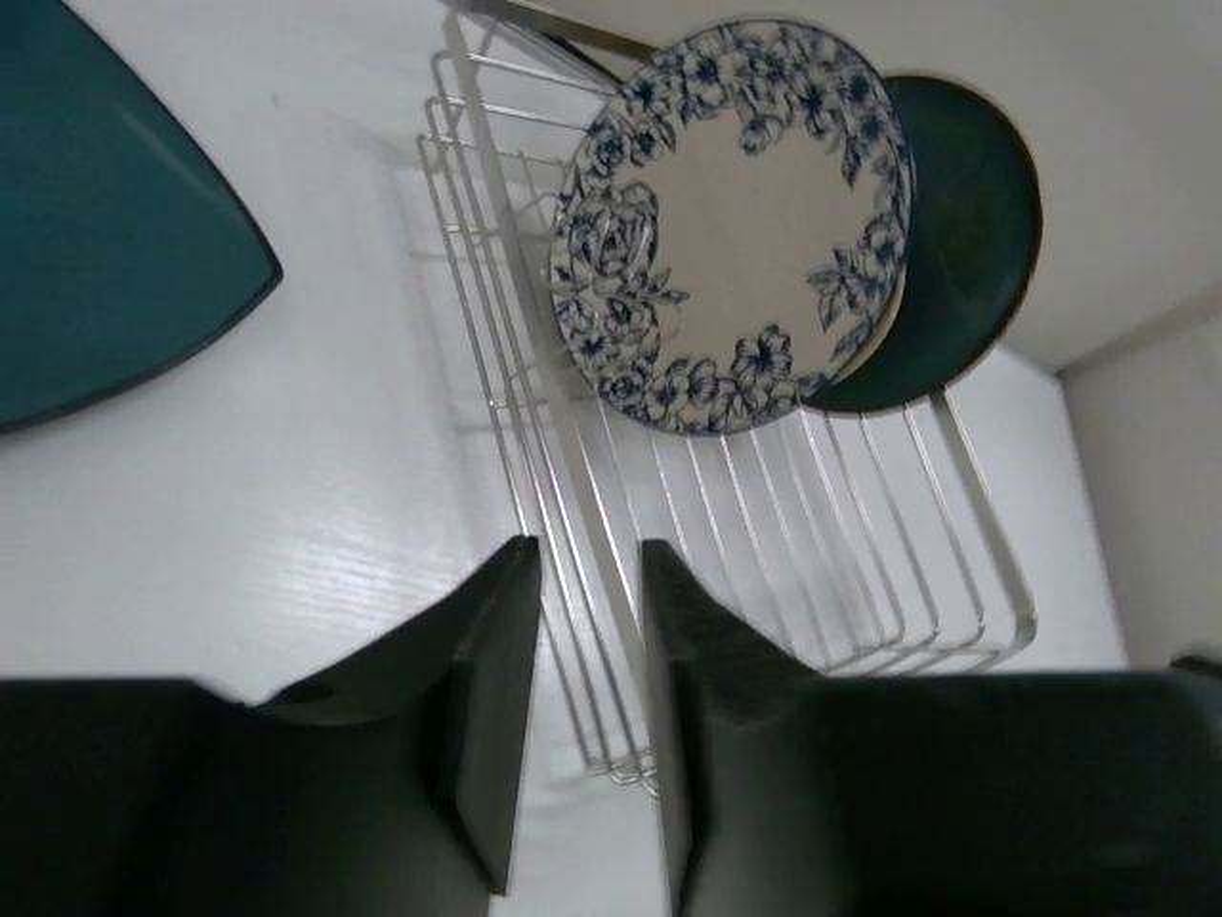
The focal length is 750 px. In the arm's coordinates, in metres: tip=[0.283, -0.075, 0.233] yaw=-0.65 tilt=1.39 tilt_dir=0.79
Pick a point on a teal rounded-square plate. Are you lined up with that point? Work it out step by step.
Teal rounded-square plate: at (96, 230)
Where the gripper would land, going straight down: (311, 703)
Offset right in the picture ≈ -0.126 m
Offset up in the picture ≈ 0.182 m
Picture right, in the arm's axes = (cos(yaw), sin(yaw)) = (cos(-0.65), sin(-0.65)) = (0.796, -0.605)
Picture up, in the arm's axes = (-sin(yaw), cos(yaw)) = (0.605, 0.796)
Move = offset right × picture right + offset up × picture up = -0.126 × (0.796, -0.605) + 0.182 × (0.605, 0.796) = (0.010, 0.221) m
Target = tip + move = (0.283, -0.075) + (0.010, 0.221) = (0.293, 0.146) m
Distance to move = √(0.010² + 0.221²) = 0.221 m
Lined up (within 0.02 m)? 0.221 ≥ 0.02, so no
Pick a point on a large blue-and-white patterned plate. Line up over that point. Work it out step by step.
Large blue-and-white patterned plate: at (726, 201)
Where the gripper would land, going straight down: (311, 703)
Offset right in the picture ≈ 0.141 m
Offset up in the picture ≈ 0.254 m
Picture right, in the arm's axes = (cos(yaw), sin(yaw)) = (cos(-0.65), sin(-0.65)) = (0.796, -0.605)
Picture up, in the arm's axes = (-sin(yaw), cos(yaw)) = (0.605, 0.796)
Move = offset right × picture right + offset up × picture up = 0.141 × (0.796, -0.605) + 0.254 × (0.605, 0.796) = (0.266, 0.117) m
Target = tip + move = (0.283, -0.075) + (0.266, 0.117) = (0.549, 0.042) m
Distance to move = √(0.266² + 0.117²) = 0.291 m
Lined up before moving (within 0.02 m)? 0.291 ≥ 0.02, so no
